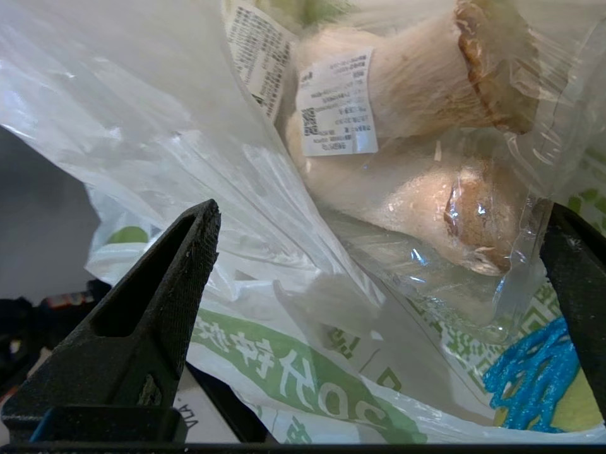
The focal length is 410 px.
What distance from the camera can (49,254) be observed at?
2.714 ft

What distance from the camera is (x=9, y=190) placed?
0.74 meters

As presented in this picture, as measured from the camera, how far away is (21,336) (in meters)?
0.63

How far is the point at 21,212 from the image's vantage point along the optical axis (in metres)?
0.77

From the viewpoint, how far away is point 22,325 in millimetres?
634

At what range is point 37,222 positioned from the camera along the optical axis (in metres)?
0.79

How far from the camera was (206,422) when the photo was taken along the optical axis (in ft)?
1.36
